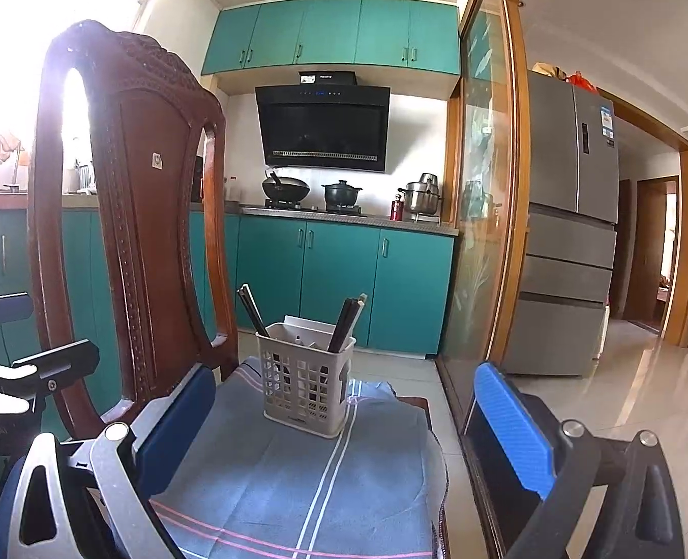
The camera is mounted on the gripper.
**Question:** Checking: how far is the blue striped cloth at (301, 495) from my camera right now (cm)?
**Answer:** 32.7 centimeters.

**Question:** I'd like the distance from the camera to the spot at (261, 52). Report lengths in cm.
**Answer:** 168.7 centimeters.

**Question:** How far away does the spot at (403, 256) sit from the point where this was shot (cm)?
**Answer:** 177.3 centimeters.

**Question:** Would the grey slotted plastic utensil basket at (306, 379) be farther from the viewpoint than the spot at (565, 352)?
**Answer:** No.

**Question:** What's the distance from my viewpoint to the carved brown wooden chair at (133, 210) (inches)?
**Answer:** 13.5 inches.

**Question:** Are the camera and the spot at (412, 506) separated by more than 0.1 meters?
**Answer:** Yes.

